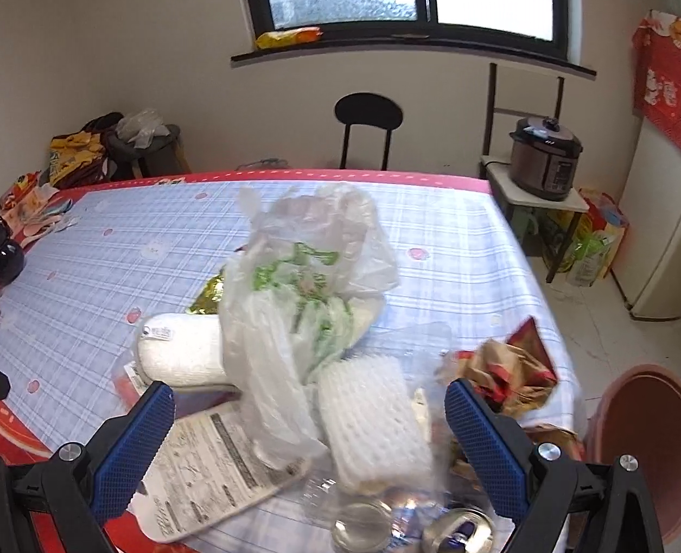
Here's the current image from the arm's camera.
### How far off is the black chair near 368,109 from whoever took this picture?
About 980 mm from the camera.

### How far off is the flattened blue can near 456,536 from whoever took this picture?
About 180 mm from the camera.

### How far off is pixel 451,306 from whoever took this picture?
About 381 mm from the camera.

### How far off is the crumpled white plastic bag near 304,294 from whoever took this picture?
About 261 mm from the camera.

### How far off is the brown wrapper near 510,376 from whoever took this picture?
About 235 mm from the camera.

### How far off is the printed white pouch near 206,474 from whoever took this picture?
About 236 mm from the camera.

